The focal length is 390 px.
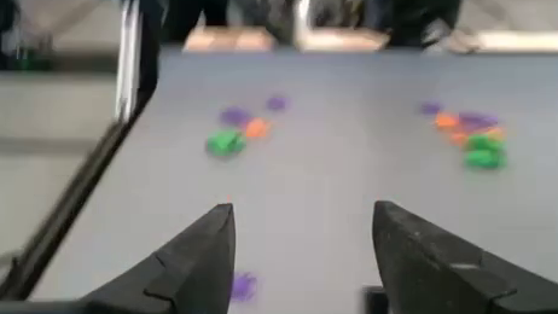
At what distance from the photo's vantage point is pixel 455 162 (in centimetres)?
40.8

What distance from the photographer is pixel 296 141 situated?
43.5cm

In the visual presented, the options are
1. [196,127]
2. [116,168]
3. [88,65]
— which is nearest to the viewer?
[116,168]

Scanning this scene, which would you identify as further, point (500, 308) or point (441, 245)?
point (441, 245)

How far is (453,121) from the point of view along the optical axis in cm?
46.6

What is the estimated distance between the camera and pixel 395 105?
0.495 metres

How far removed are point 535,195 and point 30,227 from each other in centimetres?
45.7

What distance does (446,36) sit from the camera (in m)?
0.540

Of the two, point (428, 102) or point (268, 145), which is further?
point (428, 102)

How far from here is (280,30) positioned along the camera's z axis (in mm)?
561

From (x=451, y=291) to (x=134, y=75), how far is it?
492 millimetres

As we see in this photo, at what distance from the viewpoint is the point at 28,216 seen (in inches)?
13.49

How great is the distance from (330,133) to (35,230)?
307 mm

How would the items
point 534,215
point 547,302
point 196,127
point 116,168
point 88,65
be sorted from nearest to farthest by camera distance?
point 547,302 < point 534,215 < point 116,168 < point 196,127 < point 88,65

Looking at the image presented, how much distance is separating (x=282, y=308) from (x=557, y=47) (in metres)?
0.590

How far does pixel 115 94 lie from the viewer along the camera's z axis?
1.707 feet

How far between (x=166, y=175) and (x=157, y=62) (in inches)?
8.82

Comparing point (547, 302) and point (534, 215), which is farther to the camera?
point (534, 215)

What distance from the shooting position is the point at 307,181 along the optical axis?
38.4cm

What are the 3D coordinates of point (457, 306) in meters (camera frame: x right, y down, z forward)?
(0.031, 0.026, 0.068)

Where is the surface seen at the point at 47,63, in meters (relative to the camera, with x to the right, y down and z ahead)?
(-0.344, -0.139, 0.566)

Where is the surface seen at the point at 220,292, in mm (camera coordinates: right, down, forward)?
(-13, 30, 85)

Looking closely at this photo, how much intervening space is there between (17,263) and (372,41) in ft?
1.729
